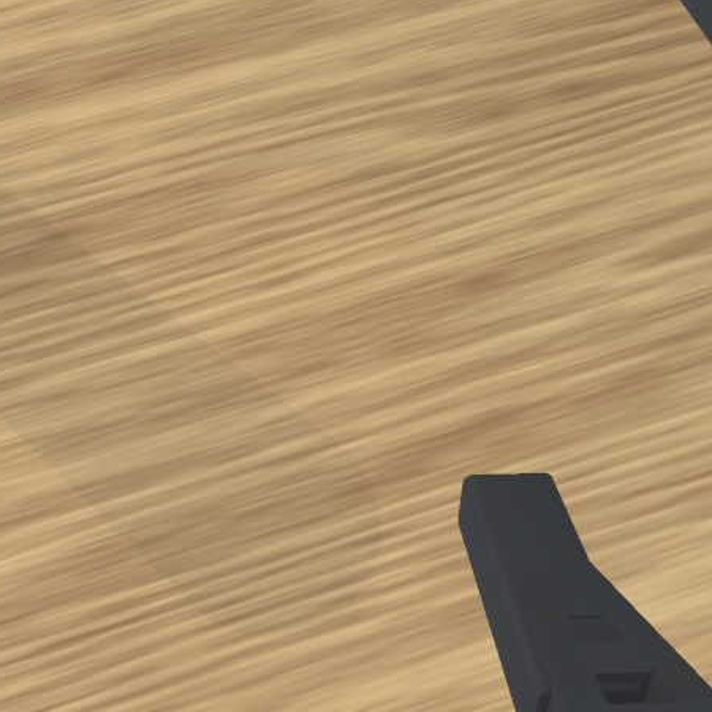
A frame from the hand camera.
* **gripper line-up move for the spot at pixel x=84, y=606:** Left: 1.8 cm; down: 7.9 cm
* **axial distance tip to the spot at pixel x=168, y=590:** 6.1 cm
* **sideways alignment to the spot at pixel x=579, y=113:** Right: 10.0 cm
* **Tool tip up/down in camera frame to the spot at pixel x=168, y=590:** Down
